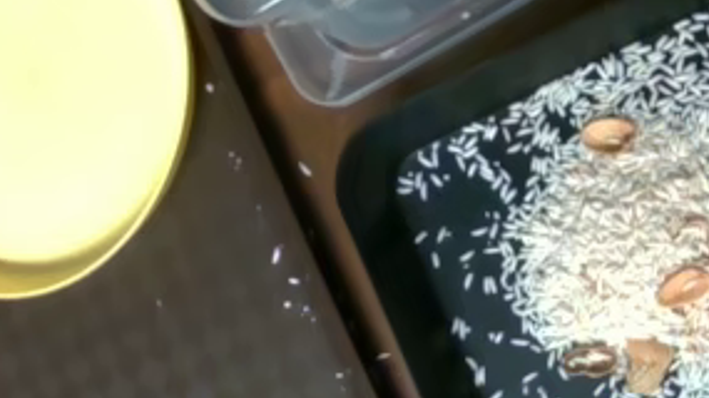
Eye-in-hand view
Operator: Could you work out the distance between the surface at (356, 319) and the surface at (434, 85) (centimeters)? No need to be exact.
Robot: Just about 10 centimeters.
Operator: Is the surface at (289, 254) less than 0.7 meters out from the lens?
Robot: Yes
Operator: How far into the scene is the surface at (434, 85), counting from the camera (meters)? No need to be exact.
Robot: 0.32 meters, roughly.
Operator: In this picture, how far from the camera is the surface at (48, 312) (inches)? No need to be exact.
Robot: Approximately 15 inches.
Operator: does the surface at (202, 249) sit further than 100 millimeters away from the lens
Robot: Yes
